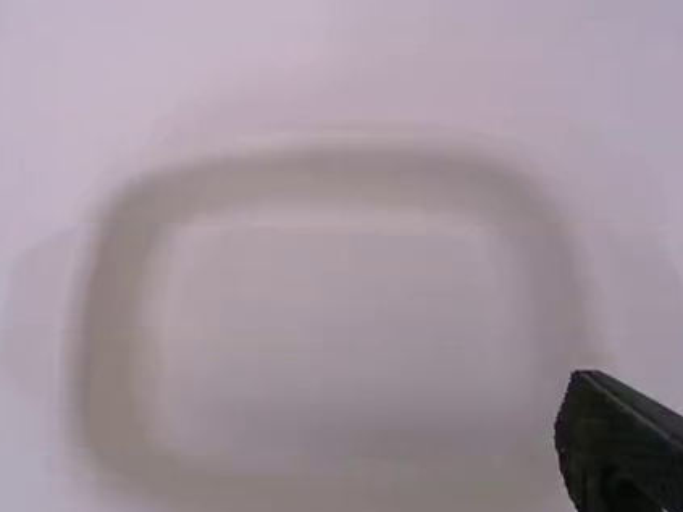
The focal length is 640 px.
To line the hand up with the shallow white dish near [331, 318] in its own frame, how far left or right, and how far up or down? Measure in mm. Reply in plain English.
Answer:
Shift 28mm right and 91mm down.
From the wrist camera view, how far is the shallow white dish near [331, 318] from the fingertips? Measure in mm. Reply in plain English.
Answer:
About 167mm from the shallow white dish near [331, 318].
